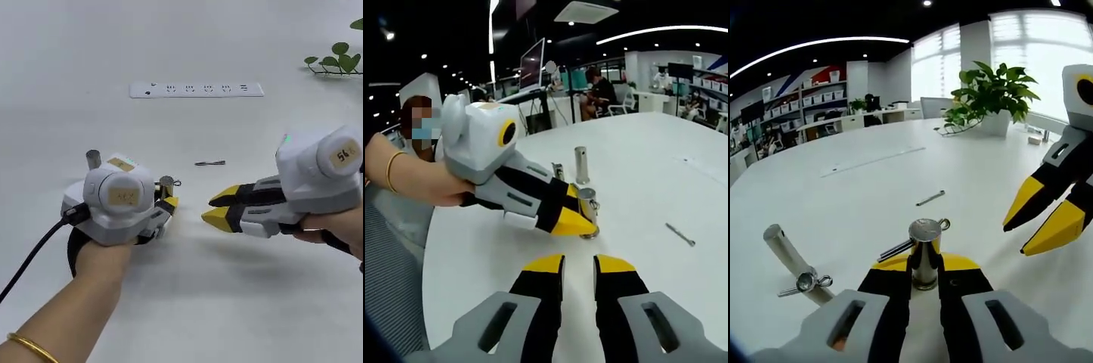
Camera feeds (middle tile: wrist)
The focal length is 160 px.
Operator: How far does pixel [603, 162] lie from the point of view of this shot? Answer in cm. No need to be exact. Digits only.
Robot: 33
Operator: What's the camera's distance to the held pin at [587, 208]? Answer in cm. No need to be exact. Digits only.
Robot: 15
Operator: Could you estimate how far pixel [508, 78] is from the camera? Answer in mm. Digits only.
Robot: 4337
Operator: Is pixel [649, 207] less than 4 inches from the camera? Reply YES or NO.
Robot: NO.
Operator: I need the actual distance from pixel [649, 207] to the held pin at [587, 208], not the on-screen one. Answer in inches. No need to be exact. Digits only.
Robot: 5
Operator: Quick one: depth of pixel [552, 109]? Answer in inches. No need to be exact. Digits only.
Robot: 76
